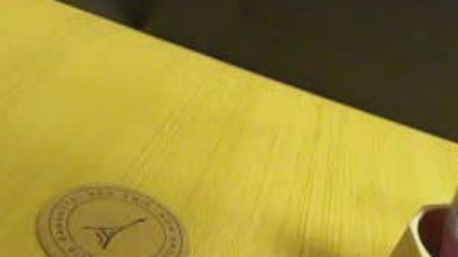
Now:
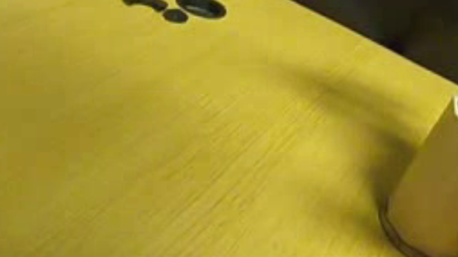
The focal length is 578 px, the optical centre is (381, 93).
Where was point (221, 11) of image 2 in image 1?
out of view
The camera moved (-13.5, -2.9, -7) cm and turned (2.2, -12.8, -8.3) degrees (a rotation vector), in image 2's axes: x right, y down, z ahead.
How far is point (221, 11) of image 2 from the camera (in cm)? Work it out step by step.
Match in image 1: out of view, so can't triangulate
Depth by eye ≈ 56.0 cm
